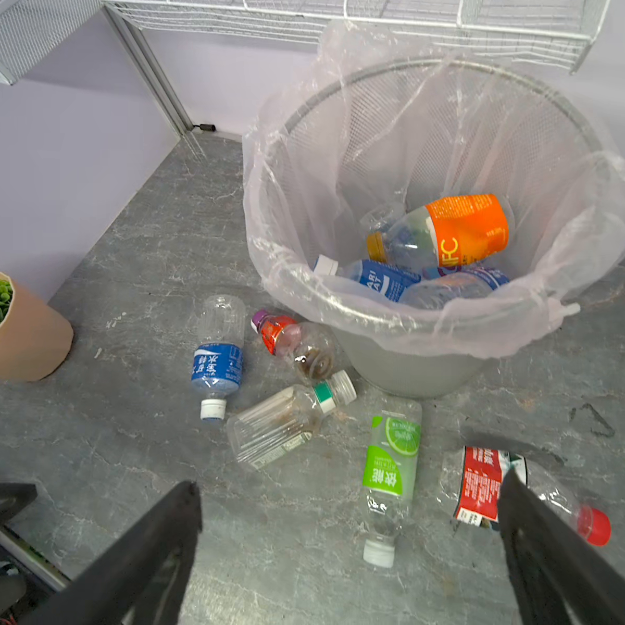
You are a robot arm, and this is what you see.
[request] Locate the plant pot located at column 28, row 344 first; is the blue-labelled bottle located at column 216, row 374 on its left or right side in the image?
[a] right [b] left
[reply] a
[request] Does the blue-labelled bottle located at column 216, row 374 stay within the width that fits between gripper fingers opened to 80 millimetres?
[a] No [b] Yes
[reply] b
